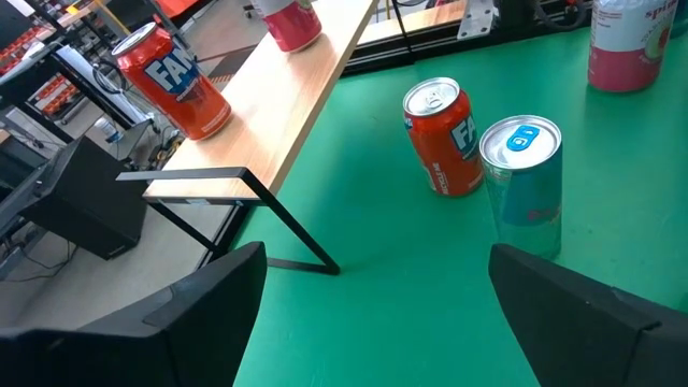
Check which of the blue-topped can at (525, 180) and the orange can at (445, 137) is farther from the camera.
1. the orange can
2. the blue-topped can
1
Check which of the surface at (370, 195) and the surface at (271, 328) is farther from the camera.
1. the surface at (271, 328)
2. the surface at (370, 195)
2
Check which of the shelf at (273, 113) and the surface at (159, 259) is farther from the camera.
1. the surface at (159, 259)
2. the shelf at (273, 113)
1
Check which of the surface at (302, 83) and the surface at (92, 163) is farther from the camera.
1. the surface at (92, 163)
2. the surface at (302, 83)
1
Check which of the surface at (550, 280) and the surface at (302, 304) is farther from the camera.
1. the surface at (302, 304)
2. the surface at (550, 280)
1
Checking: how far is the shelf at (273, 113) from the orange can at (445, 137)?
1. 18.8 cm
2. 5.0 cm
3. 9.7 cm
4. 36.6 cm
1
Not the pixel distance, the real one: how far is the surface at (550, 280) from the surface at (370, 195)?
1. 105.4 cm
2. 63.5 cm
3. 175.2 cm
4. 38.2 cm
4
